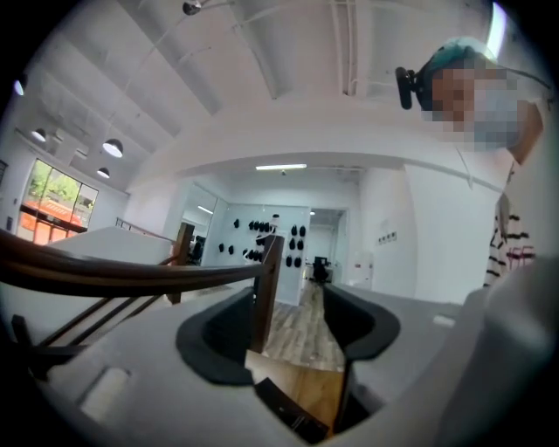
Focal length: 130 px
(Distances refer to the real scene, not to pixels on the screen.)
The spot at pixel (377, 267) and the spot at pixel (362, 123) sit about 1.9 m from each other.
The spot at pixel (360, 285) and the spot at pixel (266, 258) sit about 1.6 m from each other.
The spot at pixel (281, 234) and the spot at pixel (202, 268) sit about 2.9 m from each other.
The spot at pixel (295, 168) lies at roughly 2.9 m from the camera.
